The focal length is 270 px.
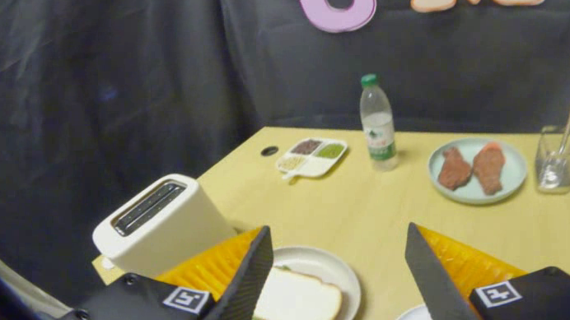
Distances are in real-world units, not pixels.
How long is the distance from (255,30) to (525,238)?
1.03 metres

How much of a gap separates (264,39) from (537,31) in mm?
852

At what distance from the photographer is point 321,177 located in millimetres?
609

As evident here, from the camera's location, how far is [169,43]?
2.814 ft

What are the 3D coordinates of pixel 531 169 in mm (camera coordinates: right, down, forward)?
(497, 43, 385)

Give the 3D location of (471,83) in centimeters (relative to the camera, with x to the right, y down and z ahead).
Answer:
(47.7, -22.1, 55.0)

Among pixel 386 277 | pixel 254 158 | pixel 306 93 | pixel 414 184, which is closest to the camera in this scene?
pixel 386 277

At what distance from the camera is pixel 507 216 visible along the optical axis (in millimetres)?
332

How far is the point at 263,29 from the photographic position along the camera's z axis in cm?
84.0

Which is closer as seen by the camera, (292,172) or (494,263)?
(494,263)

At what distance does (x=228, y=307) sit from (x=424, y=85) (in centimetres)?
74.9

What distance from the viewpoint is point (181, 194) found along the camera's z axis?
0.39 meters

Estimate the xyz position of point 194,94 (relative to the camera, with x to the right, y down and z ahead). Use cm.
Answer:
(-35.8, -27.5, 97.8)

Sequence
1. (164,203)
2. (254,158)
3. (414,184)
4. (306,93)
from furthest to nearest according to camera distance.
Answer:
1. (306,93)
2. (254,158)
3. (414,184)
4. (164,203)

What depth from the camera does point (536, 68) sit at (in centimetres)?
40.2

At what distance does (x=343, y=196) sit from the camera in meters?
0.53

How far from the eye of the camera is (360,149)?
66.4 cm

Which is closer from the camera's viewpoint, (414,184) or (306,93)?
(414,184)

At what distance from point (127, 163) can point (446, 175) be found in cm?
94.2

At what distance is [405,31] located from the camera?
57.2cm

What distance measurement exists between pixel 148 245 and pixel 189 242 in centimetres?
7.3

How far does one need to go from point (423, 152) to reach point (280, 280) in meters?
0.45

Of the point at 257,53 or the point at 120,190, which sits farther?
the point at 257,53
